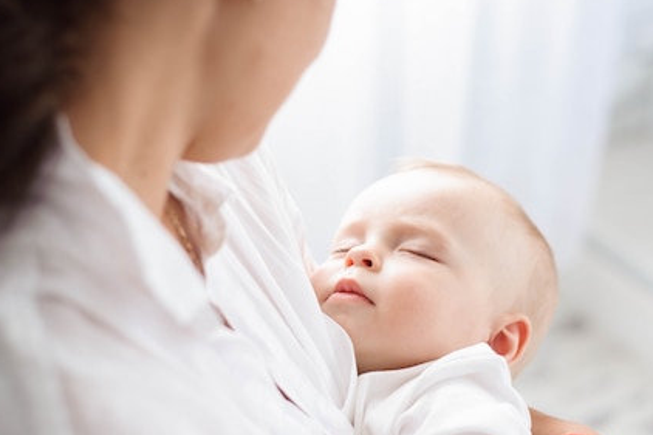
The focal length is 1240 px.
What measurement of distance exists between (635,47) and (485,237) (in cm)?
144

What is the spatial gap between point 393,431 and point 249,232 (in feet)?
0.72

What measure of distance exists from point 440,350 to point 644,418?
1.21 meters

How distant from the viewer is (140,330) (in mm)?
773

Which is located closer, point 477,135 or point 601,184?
point 477,135

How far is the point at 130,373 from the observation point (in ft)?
2.46

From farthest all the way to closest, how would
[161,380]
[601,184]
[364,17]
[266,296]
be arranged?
[601,184]
[364,17]
[266,296]
[161,380]

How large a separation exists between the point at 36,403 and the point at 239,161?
1.54ft

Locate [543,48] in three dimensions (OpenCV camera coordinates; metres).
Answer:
(0.38, -0.29, 2.16)

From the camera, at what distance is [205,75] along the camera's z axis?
2.75 ft

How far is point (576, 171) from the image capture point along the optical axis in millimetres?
2375

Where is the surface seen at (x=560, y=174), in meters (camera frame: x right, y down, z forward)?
(0.45, -0.08, 2.37)

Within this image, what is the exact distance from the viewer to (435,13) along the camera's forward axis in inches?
77.6

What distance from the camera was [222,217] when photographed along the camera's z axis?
1018mm

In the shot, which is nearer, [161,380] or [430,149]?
[161,380]

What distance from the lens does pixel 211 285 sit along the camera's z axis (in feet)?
3.37

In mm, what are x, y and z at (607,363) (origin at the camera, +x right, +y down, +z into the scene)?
(555, 287, 2432)

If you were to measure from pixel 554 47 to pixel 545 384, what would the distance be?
2.13 ft

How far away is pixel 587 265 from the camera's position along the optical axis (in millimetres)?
2504

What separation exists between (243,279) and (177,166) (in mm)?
122

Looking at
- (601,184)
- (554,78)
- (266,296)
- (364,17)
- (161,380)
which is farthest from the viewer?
(601,184)

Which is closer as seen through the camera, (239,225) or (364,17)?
(239,225)

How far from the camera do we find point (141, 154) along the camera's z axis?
2.74ft
